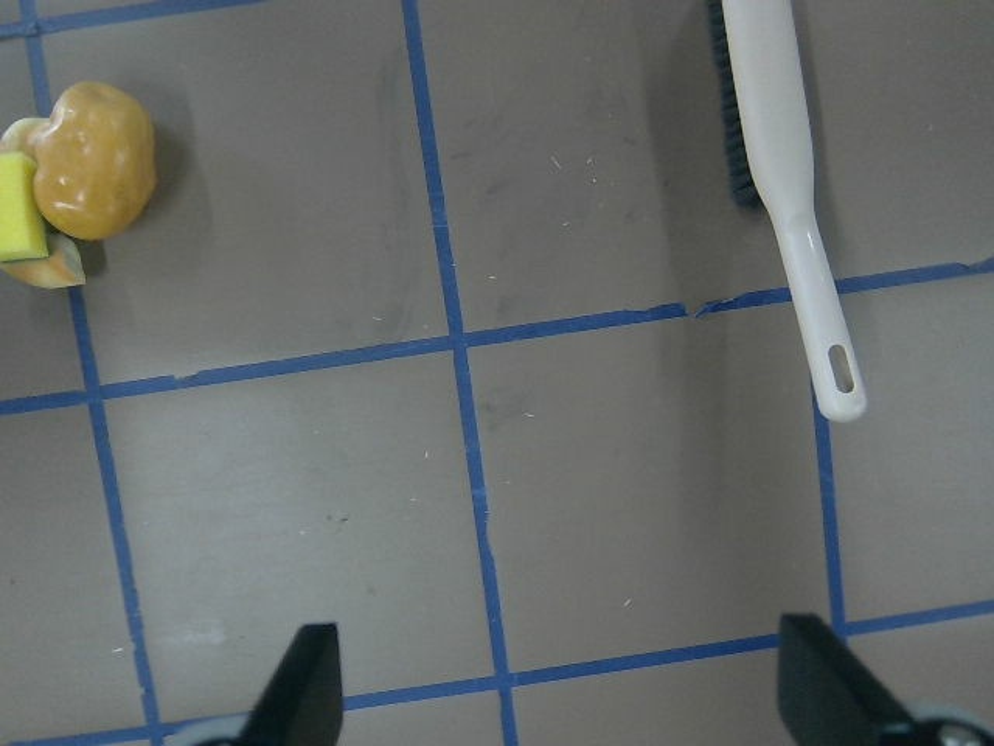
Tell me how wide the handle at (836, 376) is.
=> 1.0 in
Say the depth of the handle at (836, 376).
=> 16.1 in
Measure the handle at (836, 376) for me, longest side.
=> 4.8 in
